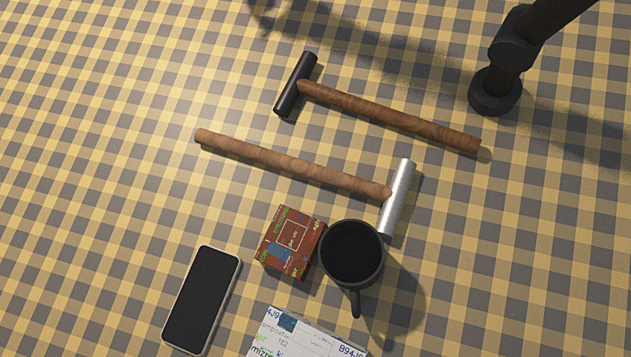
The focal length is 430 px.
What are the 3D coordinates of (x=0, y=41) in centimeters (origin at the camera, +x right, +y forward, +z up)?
(-59.8, 81.1, 26.0)

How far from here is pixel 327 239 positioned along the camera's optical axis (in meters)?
0.551

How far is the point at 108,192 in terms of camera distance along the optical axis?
26.61 inches

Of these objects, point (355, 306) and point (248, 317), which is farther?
point (248, 317)

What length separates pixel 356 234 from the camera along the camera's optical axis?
594 millimetres

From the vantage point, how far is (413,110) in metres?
0.646

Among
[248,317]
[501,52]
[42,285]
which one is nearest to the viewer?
[501,52]

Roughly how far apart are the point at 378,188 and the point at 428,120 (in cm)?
13.9

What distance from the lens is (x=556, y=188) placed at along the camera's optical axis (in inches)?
22.81

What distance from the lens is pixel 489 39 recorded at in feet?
2.182

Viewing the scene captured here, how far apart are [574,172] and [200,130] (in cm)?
54.0

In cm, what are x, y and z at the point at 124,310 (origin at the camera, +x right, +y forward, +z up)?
(-27.3, 61.1, -18.9)

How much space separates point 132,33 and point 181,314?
50.8cm

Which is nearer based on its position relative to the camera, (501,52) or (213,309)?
(501,52)

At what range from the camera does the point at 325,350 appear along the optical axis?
0.480 meters

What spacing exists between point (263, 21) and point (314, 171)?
1.000 feet

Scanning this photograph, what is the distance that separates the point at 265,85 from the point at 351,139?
6.81 inches

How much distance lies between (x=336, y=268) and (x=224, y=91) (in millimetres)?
344

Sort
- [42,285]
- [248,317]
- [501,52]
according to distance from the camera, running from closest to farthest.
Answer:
[501,52] < [248,317] < [42,285]

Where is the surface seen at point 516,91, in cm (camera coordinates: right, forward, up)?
(27.9, 59.5, 12.0)

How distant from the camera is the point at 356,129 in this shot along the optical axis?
0.649 m

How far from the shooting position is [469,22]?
2.230 ft
